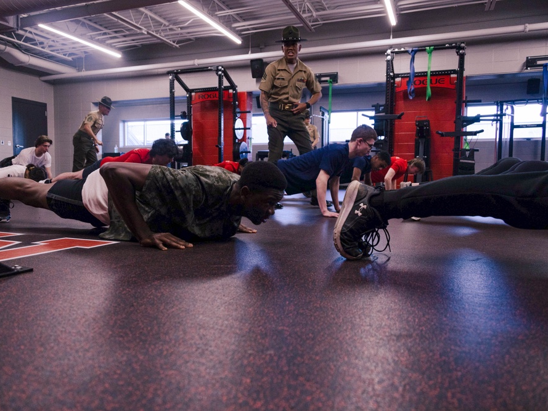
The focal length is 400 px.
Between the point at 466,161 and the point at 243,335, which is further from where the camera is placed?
the point at 466,161

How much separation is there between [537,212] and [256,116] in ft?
36.8

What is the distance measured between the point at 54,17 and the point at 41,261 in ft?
23.9

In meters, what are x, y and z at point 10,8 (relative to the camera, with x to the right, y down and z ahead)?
(-4.10, -3.07, 6.19)

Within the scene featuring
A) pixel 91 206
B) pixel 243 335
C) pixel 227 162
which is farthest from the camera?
pixel 227 162

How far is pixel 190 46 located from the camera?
410 inches

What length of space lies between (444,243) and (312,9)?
7313 millimetres

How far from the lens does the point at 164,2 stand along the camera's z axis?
621 centimetres

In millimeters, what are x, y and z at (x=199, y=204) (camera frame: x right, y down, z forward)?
(-373, -3, 1995)

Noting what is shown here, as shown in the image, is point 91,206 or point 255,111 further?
point 255,111

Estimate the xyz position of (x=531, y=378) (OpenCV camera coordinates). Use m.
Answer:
(0.43, 0.29, 0.68)

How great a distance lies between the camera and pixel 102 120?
20.2 feet

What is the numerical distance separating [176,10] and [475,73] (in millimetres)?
6428

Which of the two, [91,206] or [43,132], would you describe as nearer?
[91,206]

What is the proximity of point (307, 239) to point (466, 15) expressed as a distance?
826cm

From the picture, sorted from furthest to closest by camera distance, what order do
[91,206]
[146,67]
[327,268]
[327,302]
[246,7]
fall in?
1. [146,67]
2. [246,7]
3. [91,206]
4. [327,268]
5. [327,302]

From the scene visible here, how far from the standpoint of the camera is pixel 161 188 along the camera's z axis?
188cm

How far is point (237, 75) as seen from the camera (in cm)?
988

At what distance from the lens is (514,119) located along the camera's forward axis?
9.83 m

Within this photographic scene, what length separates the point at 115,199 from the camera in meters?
1.81

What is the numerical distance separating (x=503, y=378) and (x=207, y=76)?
10448mm

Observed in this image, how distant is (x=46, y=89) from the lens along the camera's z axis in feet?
37.7

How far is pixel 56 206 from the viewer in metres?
2.18
